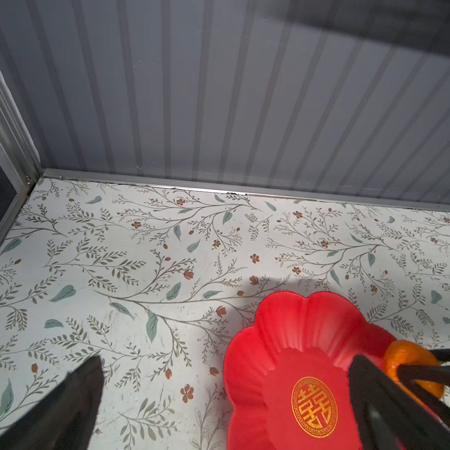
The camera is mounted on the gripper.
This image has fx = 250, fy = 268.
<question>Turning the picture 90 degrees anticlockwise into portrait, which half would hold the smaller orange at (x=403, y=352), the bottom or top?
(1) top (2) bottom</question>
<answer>1</answer>
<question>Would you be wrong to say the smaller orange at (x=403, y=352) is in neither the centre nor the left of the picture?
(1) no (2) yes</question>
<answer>1</answer>
